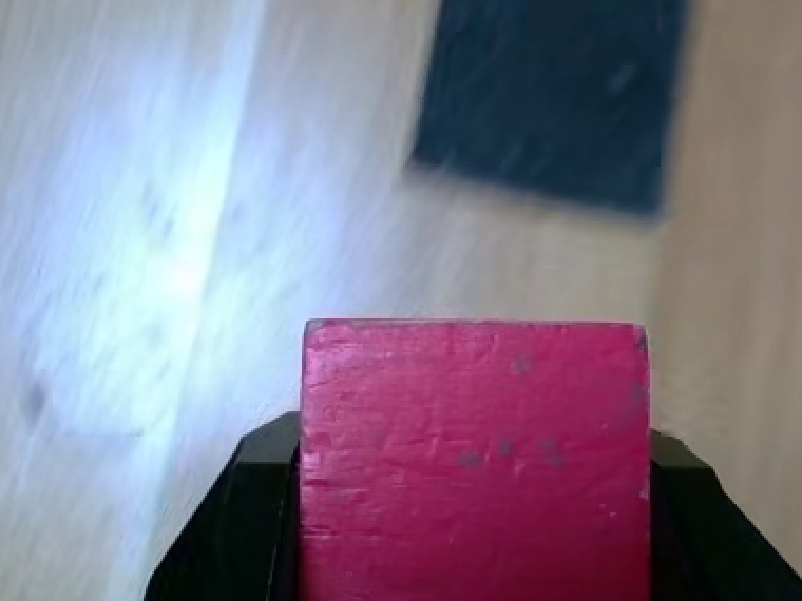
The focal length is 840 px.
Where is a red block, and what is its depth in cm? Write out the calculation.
Position in the image: (478, 494)
Opposite edges: (298, 494), (648, 494)
Size in pixels = 648 - 298 = 350 px
Real size: about 4.2 cm
Depth = focal length * real size / size in pixels = 840 * 4.2 / 350 = 10.1 cm
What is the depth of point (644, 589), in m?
0.097
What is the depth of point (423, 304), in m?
0.155
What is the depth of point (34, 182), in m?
0.157
